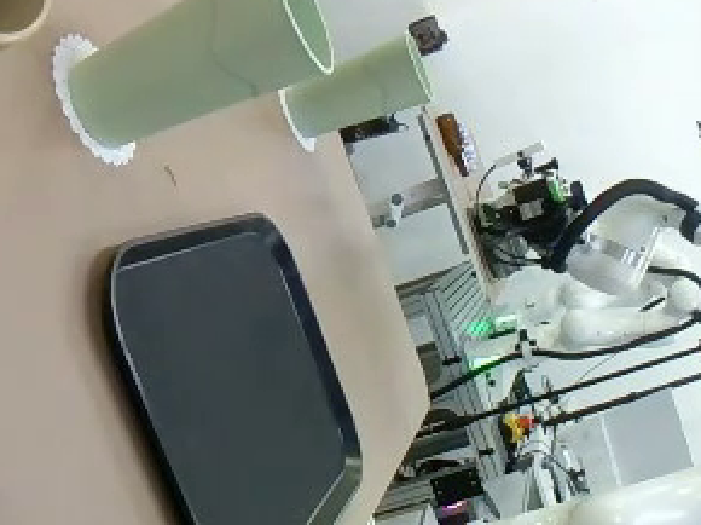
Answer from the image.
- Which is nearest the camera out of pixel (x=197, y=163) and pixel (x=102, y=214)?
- Pixel (x=102, y=214).
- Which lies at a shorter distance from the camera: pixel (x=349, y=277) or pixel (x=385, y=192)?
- Pixel (x=349, y=277).
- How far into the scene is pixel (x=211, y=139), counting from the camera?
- 78 centimeters.
